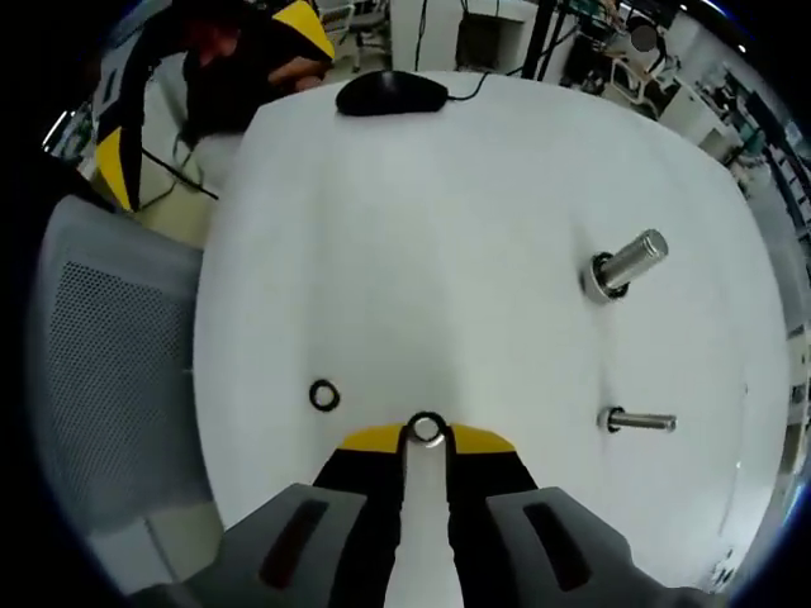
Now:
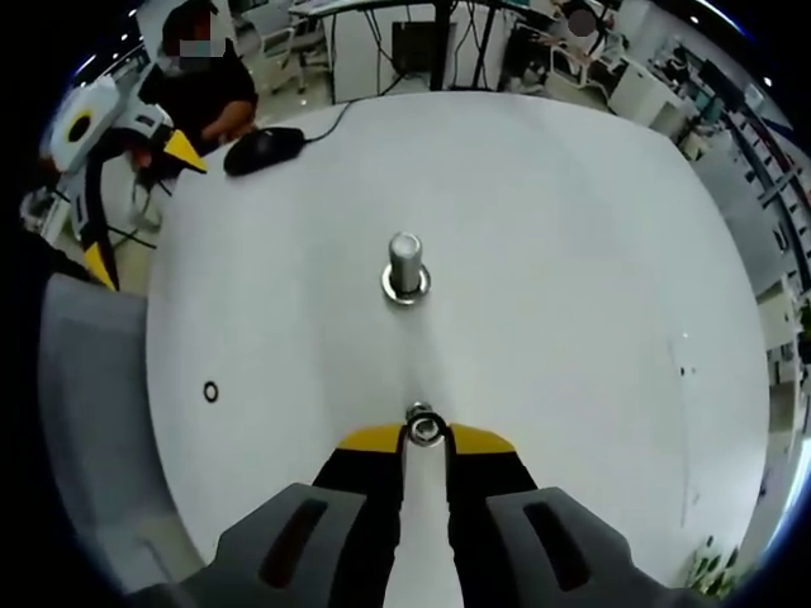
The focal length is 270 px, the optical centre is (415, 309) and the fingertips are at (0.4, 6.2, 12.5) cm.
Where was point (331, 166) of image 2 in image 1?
[468, 130]
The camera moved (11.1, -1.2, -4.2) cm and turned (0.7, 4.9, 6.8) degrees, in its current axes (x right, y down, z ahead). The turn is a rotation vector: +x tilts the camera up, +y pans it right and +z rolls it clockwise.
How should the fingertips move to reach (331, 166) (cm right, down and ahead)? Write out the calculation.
In image 1: (468, 130)
Lens distortion: too large to triangulate
Depth ≈ 24.8 cm
Right of the camera ≈ -8.9 cm
Down from the camera ≈ -15.2 cm
Offset = (right, down, depth) - fingertips = (-8.9, -15.2, 24.8) - (0.4, 6.2, 12.5) = (-9.3, -21.4, 12.3) cm
Between the fingers? no
